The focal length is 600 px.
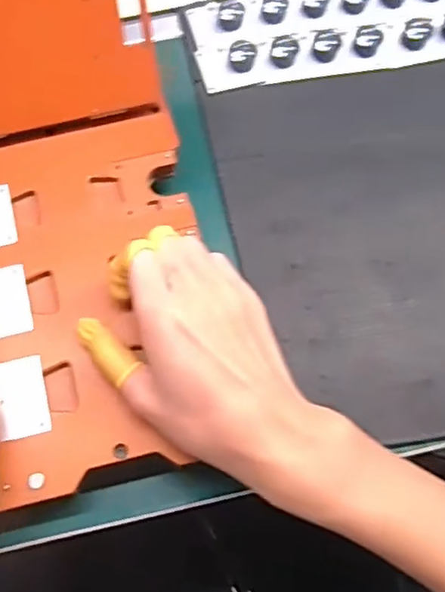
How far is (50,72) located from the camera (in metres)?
0.372

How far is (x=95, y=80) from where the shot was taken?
1.261 feet

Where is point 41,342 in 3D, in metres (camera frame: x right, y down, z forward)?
(-0.110, 0.027, 0.352)

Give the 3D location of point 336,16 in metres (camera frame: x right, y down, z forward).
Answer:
(0.091, -0.232, 0.497)

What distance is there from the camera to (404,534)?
314 millimetres

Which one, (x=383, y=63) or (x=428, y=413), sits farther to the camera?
(x=383, y=63)

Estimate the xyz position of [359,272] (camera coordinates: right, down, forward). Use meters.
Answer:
(0.088, -0.018, 0.425)

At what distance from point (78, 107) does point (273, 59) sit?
16.9cm

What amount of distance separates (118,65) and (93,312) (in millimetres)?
167

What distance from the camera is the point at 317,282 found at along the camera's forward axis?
16.32 inches

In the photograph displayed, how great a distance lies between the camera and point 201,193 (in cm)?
43.3

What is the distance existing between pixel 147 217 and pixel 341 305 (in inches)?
5.39

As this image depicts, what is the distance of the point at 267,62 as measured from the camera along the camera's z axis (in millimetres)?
472

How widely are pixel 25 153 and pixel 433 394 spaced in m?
0.305

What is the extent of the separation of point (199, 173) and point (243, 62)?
0.102 metres

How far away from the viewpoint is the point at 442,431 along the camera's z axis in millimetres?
394

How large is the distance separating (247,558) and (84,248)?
1.845ft

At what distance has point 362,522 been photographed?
0.311 meters

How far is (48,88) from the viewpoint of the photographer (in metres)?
0.376
